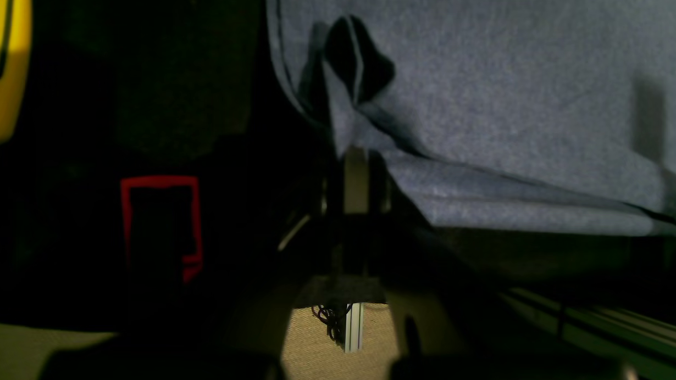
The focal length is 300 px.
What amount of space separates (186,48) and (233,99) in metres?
0.03

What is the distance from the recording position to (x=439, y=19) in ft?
0.52

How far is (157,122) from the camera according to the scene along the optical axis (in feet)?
0.42

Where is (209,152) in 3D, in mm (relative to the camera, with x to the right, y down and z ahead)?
(-57, -17, 134)

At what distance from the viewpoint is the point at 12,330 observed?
0.12 meters

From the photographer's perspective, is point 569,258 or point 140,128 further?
point 569,258

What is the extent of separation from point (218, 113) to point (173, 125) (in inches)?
0.74

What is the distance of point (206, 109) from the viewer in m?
0.13

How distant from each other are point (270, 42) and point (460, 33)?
0.11m

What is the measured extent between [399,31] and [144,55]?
0.12 metres

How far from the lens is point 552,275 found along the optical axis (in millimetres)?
206

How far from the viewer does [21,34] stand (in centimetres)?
10.1

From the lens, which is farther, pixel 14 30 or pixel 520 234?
pixel 520 234

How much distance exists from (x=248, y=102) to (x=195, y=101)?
0.072 ft

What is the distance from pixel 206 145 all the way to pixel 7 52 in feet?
0.22

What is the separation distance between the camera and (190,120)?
0.13 metres

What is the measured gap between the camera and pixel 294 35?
0.13m

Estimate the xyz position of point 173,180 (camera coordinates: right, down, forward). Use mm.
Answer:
(-70, -4, 130)

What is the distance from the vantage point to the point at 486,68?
0.17 metres

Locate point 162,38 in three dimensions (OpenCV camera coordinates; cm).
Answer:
(-7.2, -6.3, 12.6)

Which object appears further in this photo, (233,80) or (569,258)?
(569,258)
